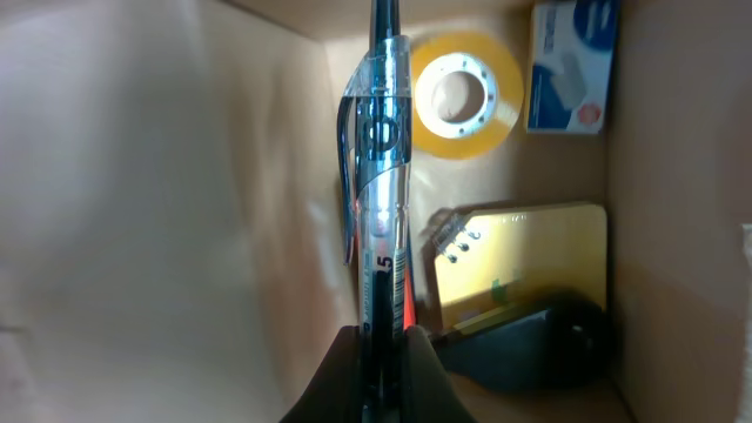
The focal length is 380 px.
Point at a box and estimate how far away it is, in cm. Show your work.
Pixel: (572, 39)
Opposite edges: (530, 63), (608, 68)
Apparent size = sqrt((608 - 530)^2 + (68 - 63)^2) = 78 px
Physical size ≈ 3.1 cm
Depth = focal length * physical size / apparent size = 380 * 3.1 / 78 = 15.1 cm
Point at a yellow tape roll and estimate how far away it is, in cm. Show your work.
Pixel: (461, 52)
Opposite edges: (466, 32), (468, 156)
Apparent size = sqrt((468 - 466)^2 + (156 - 32)^2) = 124 px
Physical size ≈ 5.3 cm
Depth = focal length * physical size / apparent size = 380 * 5.3 / 124 = 16.2 cm
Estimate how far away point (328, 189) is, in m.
0.19
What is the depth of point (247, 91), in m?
0.12
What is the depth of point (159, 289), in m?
0.13
